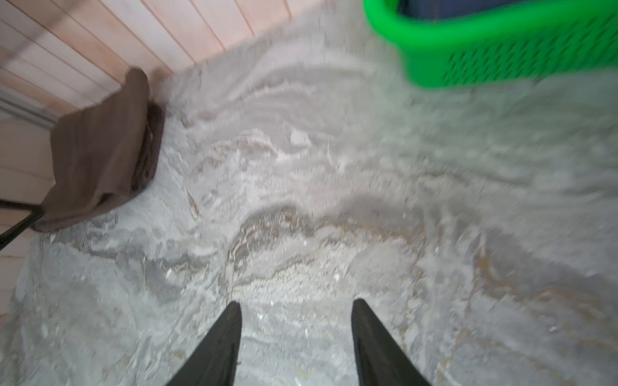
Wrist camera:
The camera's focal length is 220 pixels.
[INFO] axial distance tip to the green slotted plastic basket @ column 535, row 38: 11.1 centimeters
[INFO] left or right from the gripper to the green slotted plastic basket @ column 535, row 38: right
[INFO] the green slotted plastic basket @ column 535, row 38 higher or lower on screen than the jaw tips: higher
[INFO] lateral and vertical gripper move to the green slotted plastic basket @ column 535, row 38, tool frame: 16.5 centimeters right, then 10.7 centimeters up
